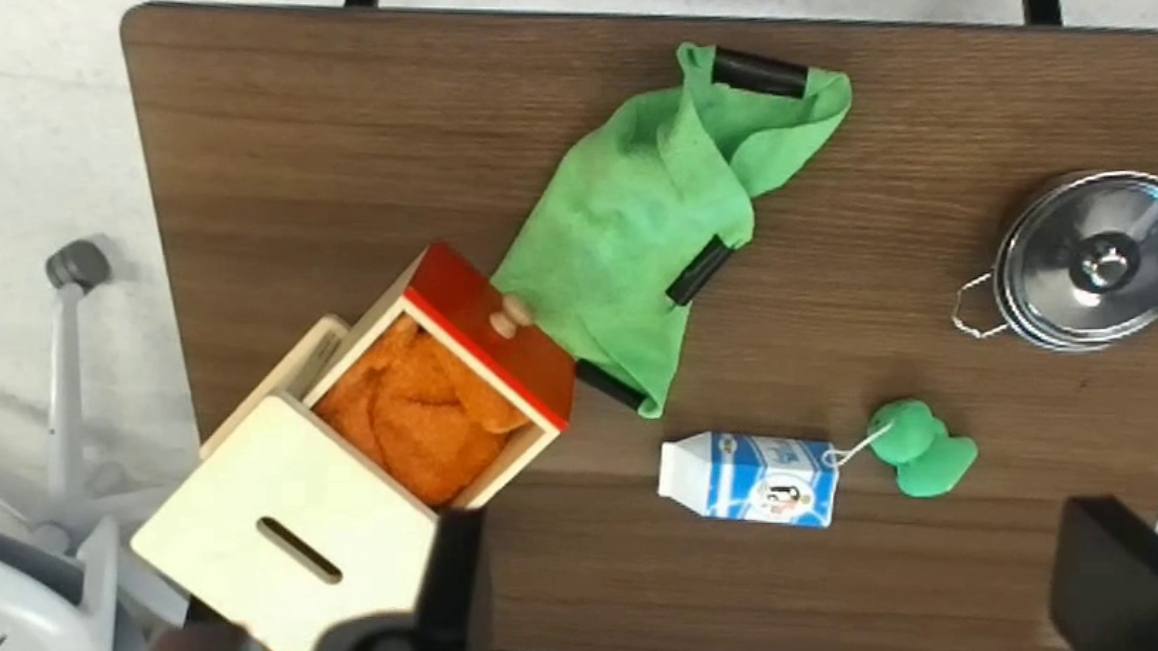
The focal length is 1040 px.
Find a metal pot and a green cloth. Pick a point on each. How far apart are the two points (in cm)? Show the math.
Metal pot: at (1104, 245), depth ≈ 55.8 cm
Green cloth: at (705, 143), depth ≈ 52.4 cm
Gap across the image ≈ 22.1 cm
Depth gap = 55.8 - 52.4 = 3.4 cm
Total distance = √(gap across the image² + depth gap²) = √(22.1² + 3.4²) = 22.4 cm
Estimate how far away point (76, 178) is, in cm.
141.4
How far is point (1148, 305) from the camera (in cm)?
57.2
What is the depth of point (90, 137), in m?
1.380
